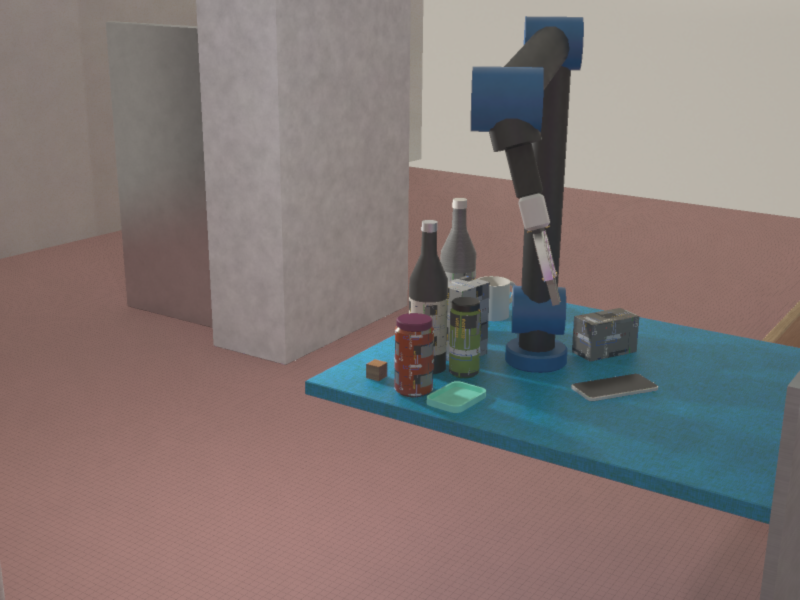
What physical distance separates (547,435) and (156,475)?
5.153ft

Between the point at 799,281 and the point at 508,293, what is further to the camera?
the point at 799,281

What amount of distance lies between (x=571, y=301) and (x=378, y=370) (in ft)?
8.754

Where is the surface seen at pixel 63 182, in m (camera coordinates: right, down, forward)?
(-1.700, -0.594, 5.370)

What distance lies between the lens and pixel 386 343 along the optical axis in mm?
2265

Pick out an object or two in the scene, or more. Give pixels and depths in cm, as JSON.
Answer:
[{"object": "bottle", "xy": [431, 292], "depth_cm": 204.7}]

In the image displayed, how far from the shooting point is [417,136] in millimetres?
7634

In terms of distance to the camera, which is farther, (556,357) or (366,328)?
(366,328)

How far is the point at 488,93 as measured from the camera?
153.3 centimetres

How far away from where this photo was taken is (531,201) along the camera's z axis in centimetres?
155.5

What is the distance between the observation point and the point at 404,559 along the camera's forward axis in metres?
2.645

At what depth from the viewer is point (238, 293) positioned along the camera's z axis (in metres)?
3.909

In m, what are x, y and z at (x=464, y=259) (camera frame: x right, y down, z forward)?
(0.135, -0.085, 2.232)

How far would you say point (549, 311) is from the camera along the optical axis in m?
2.087

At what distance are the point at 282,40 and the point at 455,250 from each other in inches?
62.74

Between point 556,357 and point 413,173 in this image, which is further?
point 413,173

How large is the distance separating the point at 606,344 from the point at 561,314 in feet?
0.512

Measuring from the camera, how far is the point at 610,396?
78.39 inches
